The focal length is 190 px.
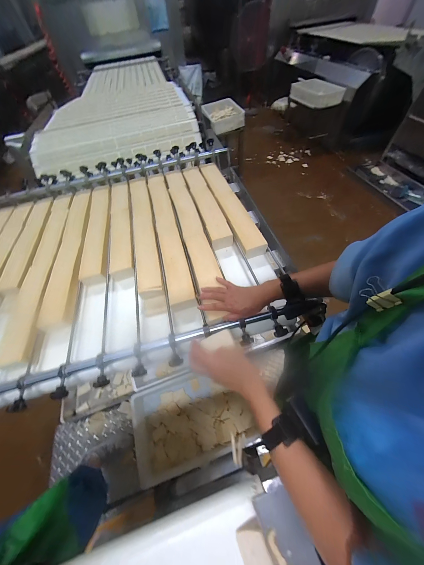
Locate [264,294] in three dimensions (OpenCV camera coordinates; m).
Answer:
(0.128, 0.026, 0.476)

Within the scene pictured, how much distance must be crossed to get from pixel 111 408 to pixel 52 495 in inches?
31.76

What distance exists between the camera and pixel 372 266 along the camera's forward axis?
0.230 m

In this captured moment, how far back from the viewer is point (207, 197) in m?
0.814

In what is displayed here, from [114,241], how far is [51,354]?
41.7cm

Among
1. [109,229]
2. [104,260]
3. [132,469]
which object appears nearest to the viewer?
[104,260]

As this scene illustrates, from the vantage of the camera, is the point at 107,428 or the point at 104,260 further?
the point at 107,428

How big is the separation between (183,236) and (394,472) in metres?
0.674

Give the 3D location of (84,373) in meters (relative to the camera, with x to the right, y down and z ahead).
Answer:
(-0.331, 0.234, 0.513)

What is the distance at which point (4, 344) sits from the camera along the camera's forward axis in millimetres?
614

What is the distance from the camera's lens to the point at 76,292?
65.1 centimetres

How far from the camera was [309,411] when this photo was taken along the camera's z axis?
342 millimetres

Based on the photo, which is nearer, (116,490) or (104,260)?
(104,260)

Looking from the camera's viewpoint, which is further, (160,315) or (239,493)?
(160,315)

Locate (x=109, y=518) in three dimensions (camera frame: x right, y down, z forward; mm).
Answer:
(-519, 1185, 1021)

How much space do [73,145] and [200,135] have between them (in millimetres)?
940

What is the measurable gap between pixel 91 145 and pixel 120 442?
192.7 centimetres

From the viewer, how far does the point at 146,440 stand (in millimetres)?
1092

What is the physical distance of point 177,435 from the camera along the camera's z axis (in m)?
1.063

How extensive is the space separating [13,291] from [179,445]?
104.3cm

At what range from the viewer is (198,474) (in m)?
1.061

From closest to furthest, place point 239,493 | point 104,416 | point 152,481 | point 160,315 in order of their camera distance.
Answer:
point 239,493 → point 160,315 → point 152,481 → point 104,416

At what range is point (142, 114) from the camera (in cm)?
158.5
